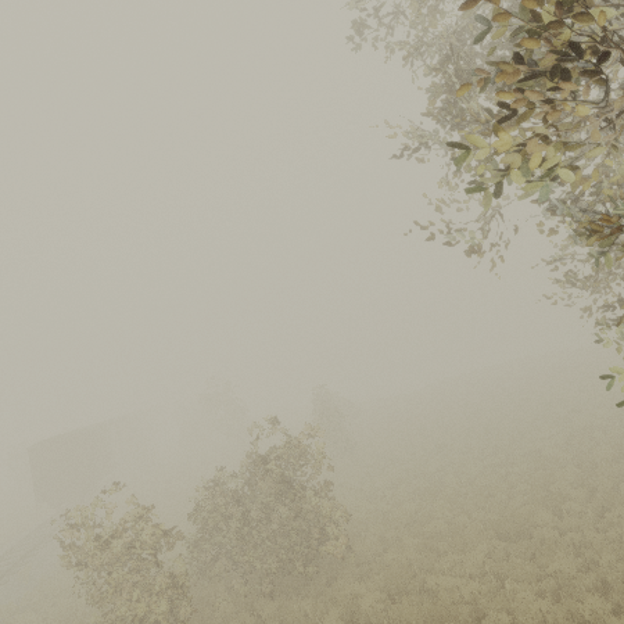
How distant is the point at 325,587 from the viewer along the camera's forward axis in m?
12.4

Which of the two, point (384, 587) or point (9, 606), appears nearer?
point (384, 587)

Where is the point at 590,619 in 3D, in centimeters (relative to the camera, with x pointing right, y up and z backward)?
(501, -552, -840)

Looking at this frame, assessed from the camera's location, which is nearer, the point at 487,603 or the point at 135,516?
the point at 487,603

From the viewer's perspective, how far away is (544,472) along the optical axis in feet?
53.1

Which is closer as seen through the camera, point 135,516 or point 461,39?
point 461,39

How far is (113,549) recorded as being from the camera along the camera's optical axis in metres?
10.2

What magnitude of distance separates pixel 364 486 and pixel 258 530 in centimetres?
744

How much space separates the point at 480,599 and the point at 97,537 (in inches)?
334

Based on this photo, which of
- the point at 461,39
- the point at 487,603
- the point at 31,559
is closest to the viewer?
the point at 461,39

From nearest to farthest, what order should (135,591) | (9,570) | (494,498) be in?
(135,591)
(494,498)
(9,570)

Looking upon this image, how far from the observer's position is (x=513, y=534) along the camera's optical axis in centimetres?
1257

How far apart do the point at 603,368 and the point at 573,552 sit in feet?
85.1

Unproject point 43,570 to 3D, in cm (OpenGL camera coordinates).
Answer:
(-1155, -1107, -1956)

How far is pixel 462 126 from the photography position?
6.37m

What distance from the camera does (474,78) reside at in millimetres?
6193

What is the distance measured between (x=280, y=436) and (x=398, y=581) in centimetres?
2894

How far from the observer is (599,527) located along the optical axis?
1174cm
